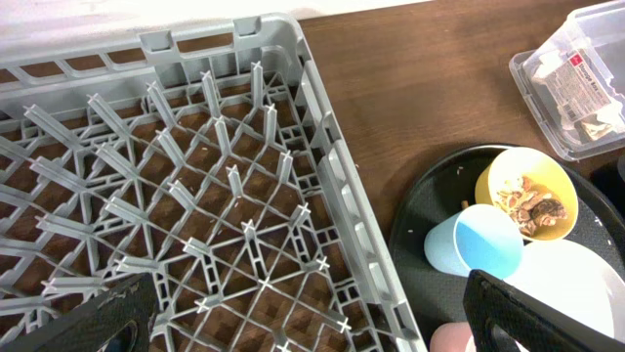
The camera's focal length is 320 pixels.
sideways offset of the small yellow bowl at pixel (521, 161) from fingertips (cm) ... right: 27.4
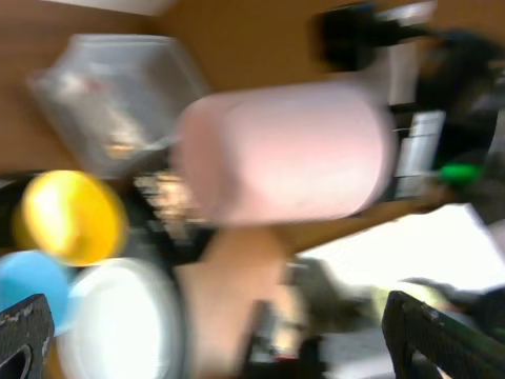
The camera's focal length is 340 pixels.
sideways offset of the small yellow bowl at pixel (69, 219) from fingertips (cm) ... left: 18.7
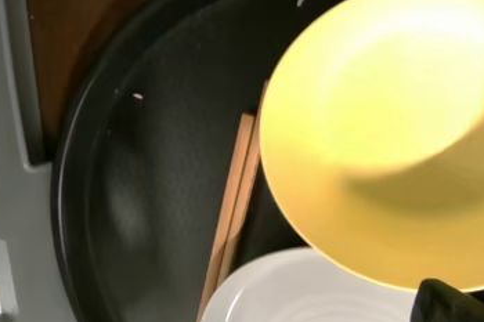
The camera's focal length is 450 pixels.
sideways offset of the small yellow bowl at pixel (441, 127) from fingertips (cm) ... right: 10.9
